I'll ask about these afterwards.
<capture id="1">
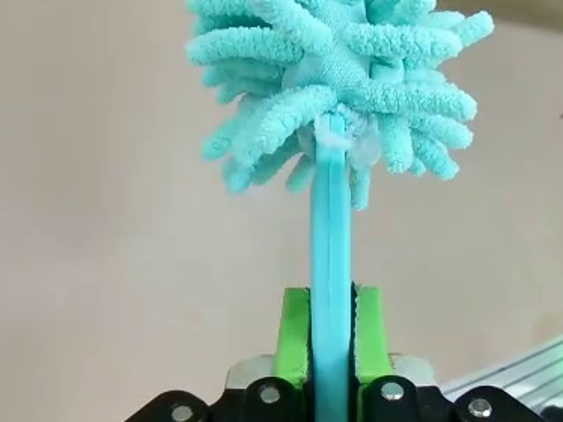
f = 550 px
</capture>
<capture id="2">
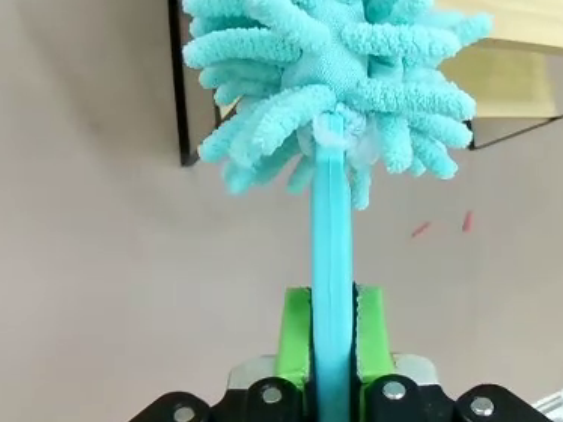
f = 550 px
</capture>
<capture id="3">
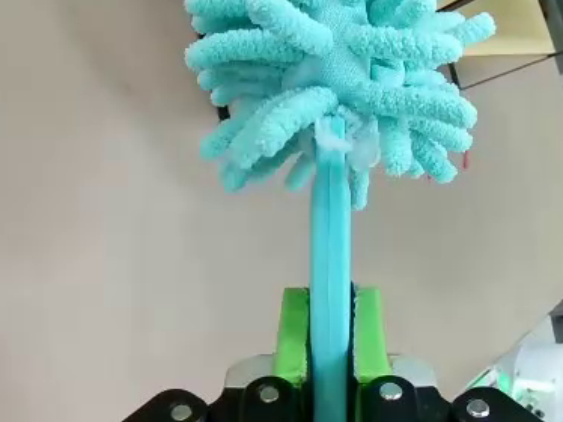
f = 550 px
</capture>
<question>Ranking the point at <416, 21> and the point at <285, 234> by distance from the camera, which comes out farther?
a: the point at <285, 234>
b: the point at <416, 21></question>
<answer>a</answer>
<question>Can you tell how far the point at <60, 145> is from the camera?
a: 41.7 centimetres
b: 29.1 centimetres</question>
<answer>a</answer>
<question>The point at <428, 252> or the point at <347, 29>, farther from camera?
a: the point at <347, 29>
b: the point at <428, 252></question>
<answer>b</answer>
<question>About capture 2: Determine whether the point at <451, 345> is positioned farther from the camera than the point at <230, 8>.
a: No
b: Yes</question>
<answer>b</answer>
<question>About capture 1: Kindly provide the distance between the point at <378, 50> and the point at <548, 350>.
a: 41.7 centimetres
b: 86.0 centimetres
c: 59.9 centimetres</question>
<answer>b</answer>
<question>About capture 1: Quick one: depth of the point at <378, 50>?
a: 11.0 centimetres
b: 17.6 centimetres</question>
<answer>a</answer>
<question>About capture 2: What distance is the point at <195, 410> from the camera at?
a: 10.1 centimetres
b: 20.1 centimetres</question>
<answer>a</answer>
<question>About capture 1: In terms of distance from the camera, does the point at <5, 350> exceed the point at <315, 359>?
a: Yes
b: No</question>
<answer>a</answer>
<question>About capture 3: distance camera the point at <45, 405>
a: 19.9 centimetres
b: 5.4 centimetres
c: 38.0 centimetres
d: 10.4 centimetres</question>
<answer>c</answer>
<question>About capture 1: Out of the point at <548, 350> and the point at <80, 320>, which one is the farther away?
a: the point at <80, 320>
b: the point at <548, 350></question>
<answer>b</answer>
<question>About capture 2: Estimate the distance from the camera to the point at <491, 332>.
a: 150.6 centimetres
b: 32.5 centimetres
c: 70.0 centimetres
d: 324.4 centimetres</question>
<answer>c</answer>
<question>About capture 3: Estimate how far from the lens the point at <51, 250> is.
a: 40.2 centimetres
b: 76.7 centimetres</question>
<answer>a</answer>
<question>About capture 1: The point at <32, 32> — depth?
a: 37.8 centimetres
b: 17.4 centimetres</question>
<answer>a</answer>
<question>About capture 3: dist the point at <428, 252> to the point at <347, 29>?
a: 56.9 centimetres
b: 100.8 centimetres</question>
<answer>a</answer>
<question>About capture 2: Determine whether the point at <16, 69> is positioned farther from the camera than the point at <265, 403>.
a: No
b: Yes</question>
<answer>b</answer>
